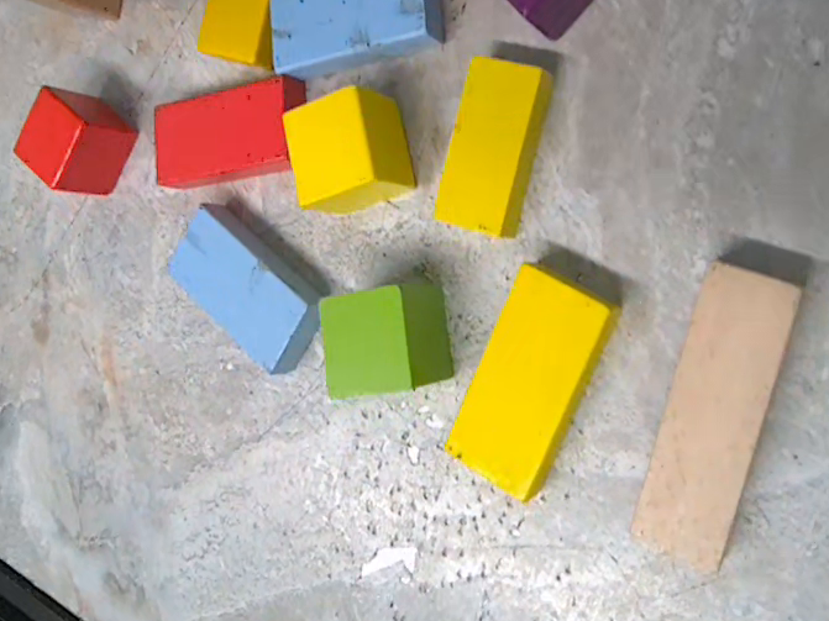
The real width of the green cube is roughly 39 mm.
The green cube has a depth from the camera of 256 mm.
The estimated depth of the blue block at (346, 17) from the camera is 282 mm.
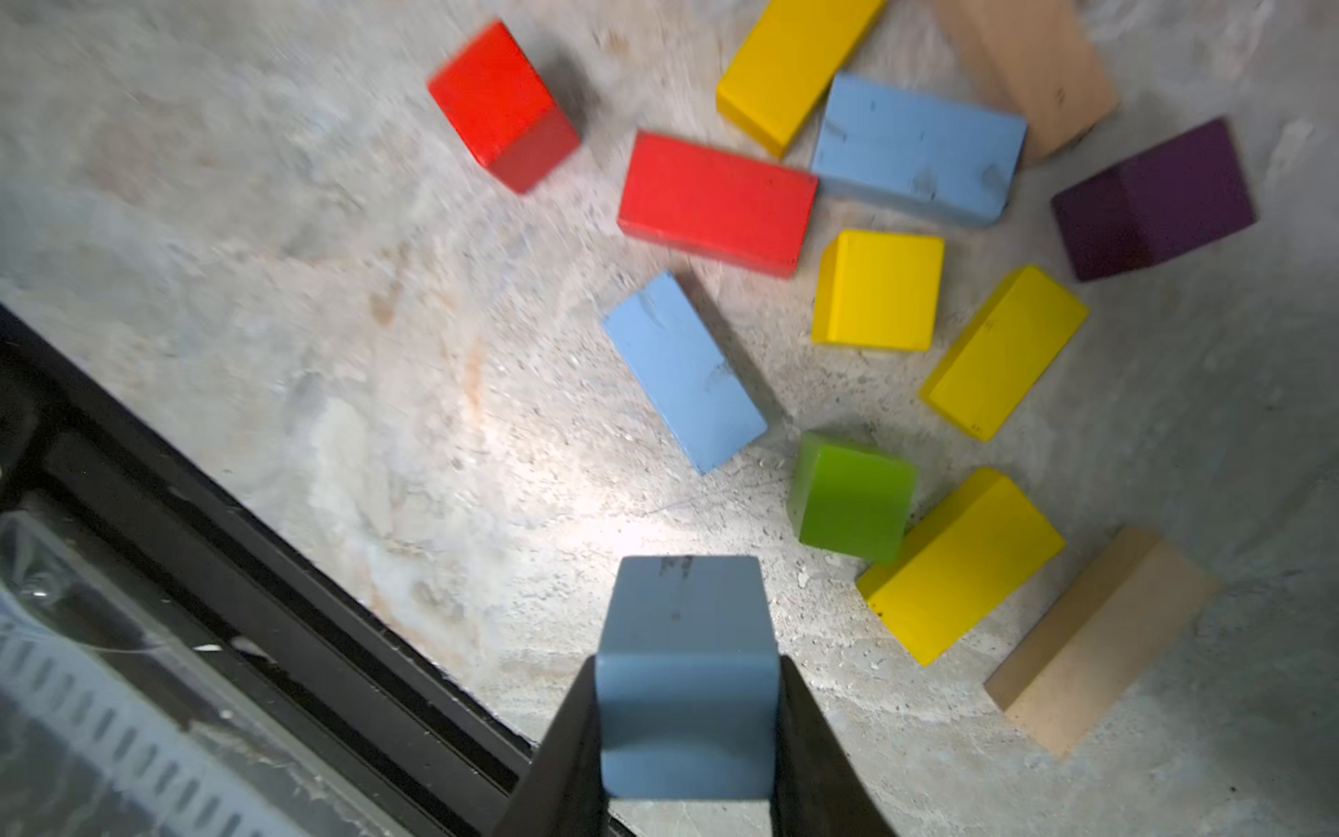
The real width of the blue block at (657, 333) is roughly 27 mm.
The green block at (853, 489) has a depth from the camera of 141 mm.
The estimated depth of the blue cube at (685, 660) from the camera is 78 mm.
